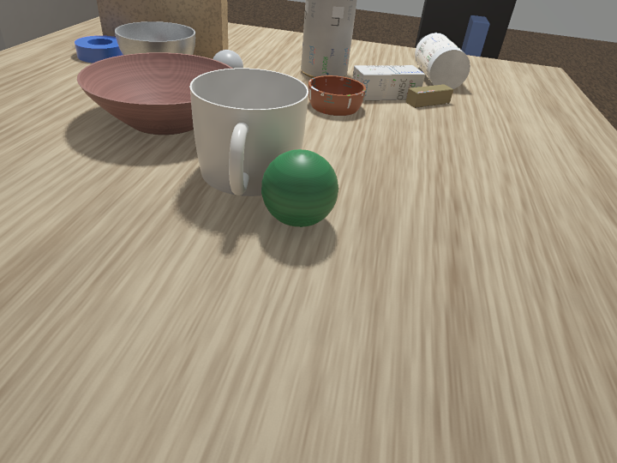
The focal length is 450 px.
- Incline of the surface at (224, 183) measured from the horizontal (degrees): 83°
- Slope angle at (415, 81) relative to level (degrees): 90°
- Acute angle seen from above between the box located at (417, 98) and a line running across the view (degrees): 27°
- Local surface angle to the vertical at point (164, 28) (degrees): 4°
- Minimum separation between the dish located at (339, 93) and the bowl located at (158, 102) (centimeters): 8.9 centimetres
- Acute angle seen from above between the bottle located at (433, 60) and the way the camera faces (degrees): 6°
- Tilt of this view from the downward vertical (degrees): 53°
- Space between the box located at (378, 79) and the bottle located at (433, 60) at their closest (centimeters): 2.9 centimetres
